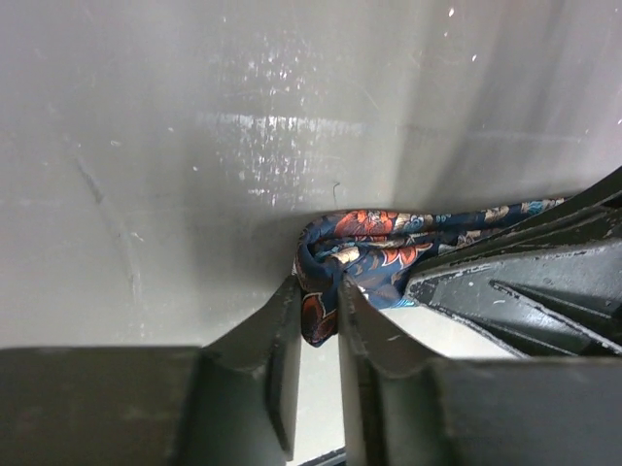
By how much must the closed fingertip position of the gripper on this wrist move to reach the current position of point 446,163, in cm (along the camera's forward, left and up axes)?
(1.3, -5.5, 4.9)

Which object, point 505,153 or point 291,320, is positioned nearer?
point 291,320

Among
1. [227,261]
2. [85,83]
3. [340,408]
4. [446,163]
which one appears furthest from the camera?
[340,408]

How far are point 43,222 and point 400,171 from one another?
12.1 cm

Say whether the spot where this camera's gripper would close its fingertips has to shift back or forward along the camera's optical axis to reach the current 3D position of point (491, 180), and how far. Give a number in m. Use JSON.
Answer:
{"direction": "forward", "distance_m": 0.032}

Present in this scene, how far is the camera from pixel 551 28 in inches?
6.22

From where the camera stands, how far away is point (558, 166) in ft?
0.666

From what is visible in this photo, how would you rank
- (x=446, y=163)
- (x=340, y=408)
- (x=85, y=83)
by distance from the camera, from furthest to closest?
1. (x=340, y=408)
2. (x=446, y=163)
3. (x=85, y=83)

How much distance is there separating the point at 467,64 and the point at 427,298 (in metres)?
0.094

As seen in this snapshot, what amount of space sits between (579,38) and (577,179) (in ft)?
0.268

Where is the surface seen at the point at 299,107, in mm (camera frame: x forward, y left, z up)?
(121, 5, 40)

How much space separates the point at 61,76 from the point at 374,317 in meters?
0.097

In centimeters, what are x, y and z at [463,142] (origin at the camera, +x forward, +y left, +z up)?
(16.2, -6.3, 3.9)

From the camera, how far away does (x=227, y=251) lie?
0.131m

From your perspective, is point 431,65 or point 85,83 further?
point 431,65

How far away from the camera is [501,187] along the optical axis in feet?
0.615

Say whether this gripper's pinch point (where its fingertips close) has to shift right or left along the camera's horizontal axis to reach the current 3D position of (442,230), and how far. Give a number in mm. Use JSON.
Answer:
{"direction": "right", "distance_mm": 57}

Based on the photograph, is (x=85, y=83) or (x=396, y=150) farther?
(x=396, y=150)

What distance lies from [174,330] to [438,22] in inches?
5.64

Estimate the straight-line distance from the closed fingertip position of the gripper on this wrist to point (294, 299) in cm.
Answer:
3.3

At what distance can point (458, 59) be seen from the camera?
14.2 centimetres

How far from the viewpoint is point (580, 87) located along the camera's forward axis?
184 mm

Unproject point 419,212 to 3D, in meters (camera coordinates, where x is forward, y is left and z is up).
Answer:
(0.167, -0.046, 0.010)

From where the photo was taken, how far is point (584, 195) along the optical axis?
5.38 inches

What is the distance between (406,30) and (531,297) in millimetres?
104

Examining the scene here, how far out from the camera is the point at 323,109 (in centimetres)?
12.5

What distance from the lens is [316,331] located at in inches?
5.04
